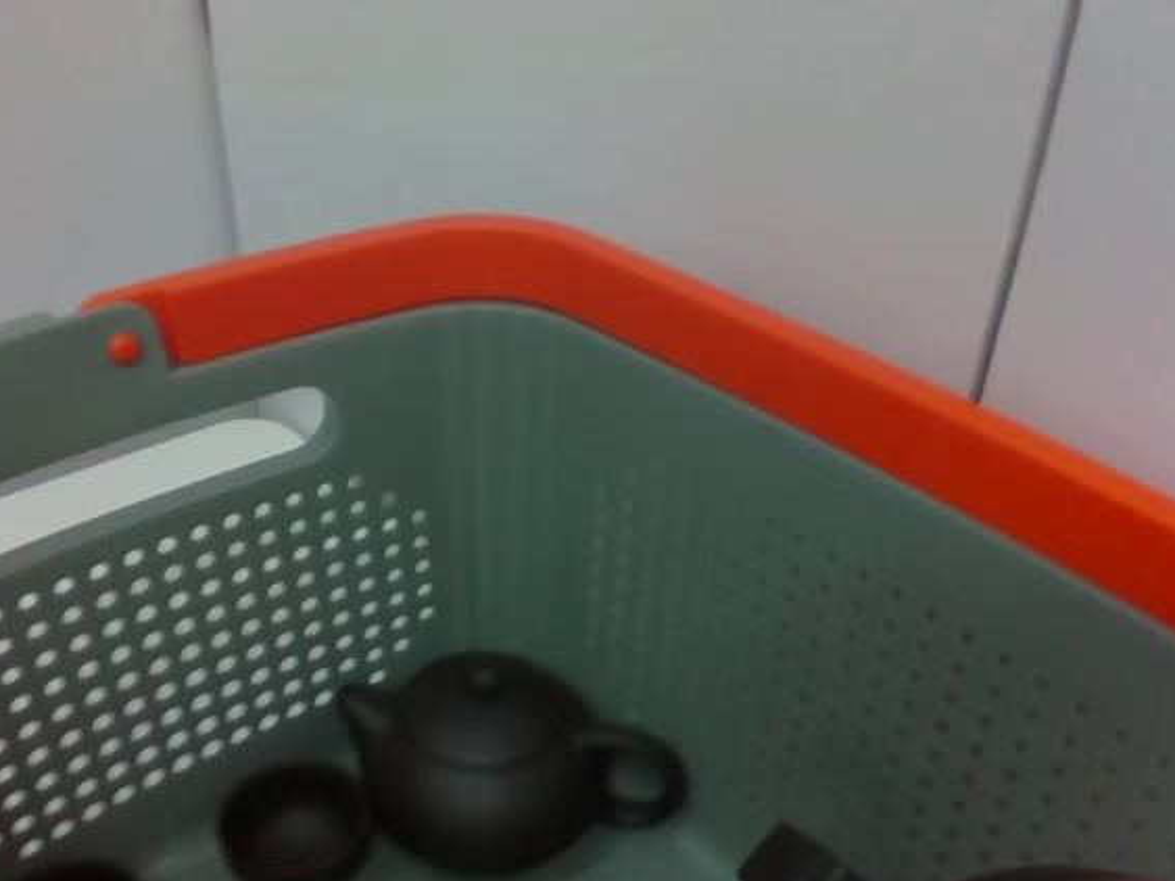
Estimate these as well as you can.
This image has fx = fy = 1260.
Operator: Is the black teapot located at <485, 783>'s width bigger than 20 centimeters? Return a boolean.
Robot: False
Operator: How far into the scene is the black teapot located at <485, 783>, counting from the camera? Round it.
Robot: 40 centimeters
